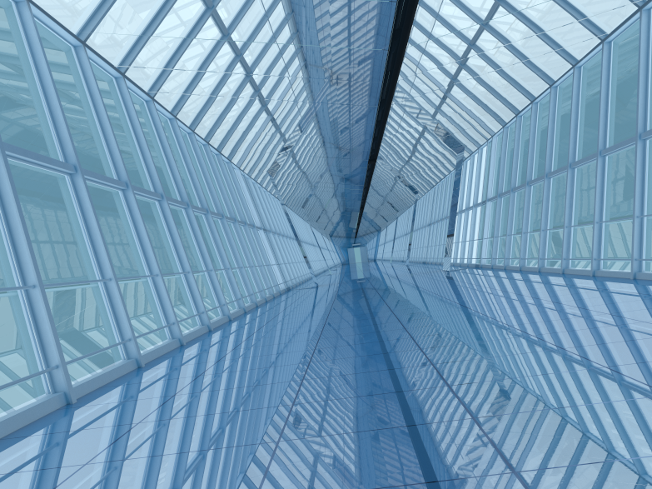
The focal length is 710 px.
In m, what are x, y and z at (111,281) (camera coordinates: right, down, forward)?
(-2.41, 0.38, 8.32)

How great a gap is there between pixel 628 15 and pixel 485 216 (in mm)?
14052

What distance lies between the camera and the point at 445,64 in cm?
1153

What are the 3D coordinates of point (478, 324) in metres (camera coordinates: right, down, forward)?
(1.66, 0.81, 8.34)

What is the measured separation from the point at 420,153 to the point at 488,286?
10004 mm

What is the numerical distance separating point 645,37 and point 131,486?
460 inches

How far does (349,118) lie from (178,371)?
868 centimetres

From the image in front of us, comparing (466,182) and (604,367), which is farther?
(466,182)

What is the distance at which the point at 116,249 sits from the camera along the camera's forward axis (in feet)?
83.4

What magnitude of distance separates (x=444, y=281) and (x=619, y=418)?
1576 centimetres

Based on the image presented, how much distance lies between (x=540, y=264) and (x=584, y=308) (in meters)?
9.74

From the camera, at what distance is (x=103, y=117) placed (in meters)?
10.4

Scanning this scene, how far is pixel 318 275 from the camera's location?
4587 centimetres

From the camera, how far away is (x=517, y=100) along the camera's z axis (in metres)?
18.7

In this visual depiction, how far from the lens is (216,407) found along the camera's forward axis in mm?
5283

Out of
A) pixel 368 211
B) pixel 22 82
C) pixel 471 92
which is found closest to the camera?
pixel 471 92

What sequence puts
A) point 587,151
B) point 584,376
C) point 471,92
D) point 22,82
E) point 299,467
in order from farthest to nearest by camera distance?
point 22,82, point 587,151, point 471,92, point 584,376, point 299,467

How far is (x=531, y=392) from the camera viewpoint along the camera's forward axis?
14.7 ft

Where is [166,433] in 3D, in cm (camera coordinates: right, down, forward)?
(-95, 106, 464)

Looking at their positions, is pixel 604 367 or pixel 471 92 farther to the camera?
pixel 471 92

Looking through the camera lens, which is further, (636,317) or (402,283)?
(402,283)

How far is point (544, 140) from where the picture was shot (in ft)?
110

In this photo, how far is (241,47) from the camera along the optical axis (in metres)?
10.0
